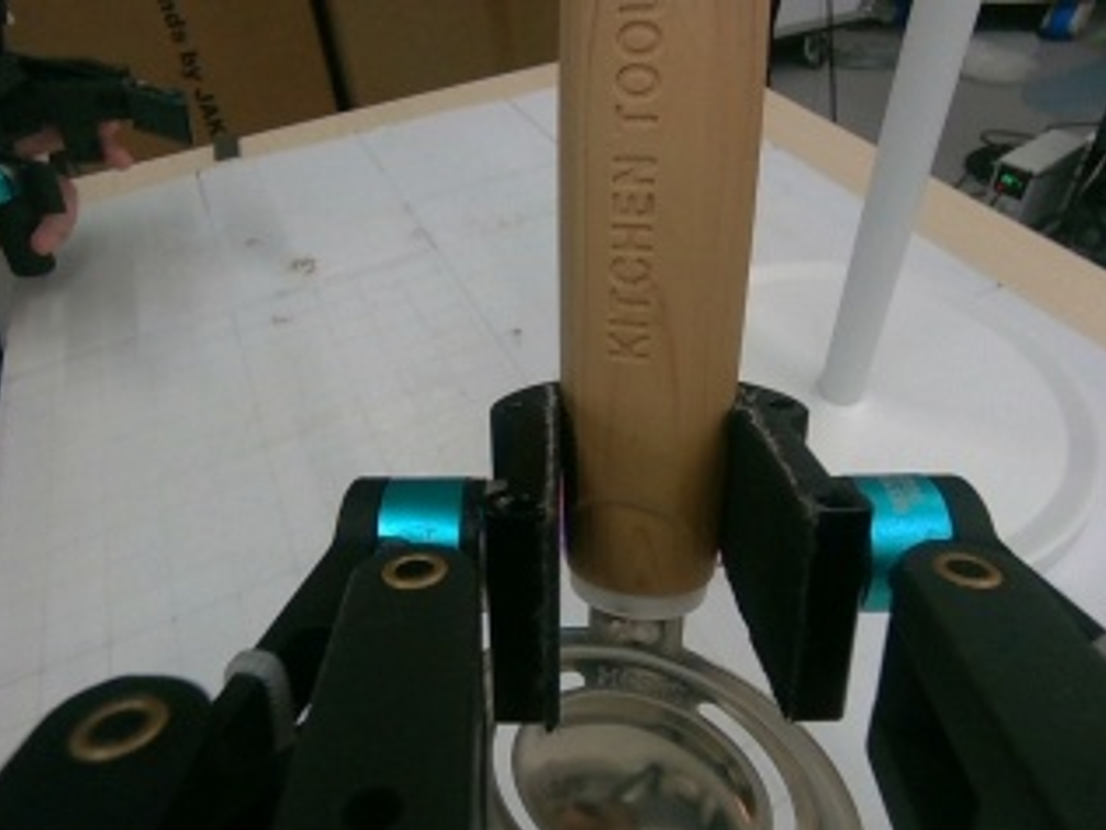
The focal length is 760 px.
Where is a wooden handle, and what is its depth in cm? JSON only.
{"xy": [659, 57], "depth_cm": 8.2}
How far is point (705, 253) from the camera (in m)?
0.087
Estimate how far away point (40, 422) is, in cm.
37.8
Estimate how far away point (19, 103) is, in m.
0.400
